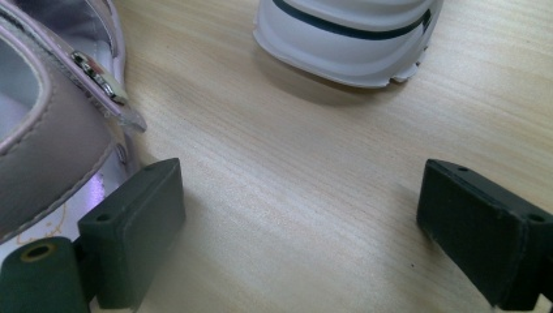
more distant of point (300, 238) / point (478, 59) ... point (478, 59)
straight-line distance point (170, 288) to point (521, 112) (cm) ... 16
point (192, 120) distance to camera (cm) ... 12
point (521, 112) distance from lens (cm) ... 12
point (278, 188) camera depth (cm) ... 11
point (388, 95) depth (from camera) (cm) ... 13
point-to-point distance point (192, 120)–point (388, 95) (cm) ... 9
